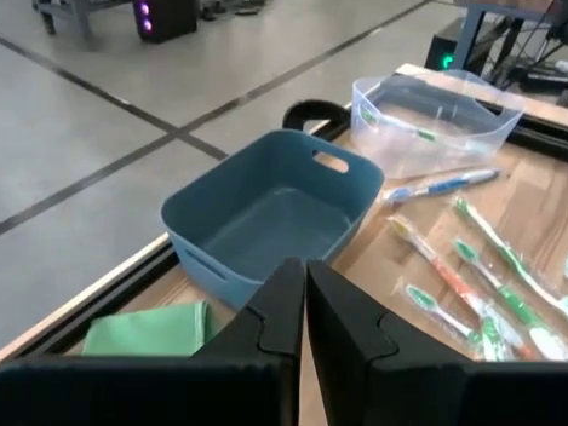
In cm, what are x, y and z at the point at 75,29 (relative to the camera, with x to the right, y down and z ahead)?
(-179.8, -158.2, 328.1)

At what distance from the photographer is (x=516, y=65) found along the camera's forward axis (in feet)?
7.98

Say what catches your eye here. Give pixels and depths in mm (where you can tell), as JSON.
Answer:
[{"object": "blue-grey bin", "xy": [273, 212], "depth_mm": 454}, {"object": "clear bin", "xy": [434, 114]}]

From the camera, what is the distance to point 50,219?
1.60 m

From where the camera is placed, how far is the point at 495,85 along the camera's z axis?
8.150ft

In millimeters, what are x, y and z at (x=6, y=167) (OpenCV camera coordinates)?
(-1365, -223, 1852)

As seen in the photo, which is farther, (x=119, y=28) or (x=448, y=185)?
(x=119, y=28)

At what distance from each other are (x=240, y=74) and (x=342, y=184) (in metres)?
2.55

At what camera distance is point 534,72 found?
2402 millimetres

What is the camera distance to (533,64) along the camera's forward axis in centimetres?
244.0

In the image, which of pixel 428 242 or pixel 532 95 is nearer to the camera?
pixel 428 242

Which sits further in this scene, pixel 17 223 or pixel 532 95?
pixel 532 95

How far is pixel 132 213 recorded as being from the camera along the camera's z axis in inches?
65.43

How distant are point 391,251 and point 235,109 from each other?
2.12m

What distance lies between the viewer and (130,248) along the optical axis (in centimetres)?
151.3

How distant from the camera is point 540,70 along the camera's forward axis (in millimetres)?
2408

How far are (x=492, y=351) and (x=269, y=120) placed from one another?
6.937 ft

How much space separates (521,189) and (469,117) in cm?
14.6
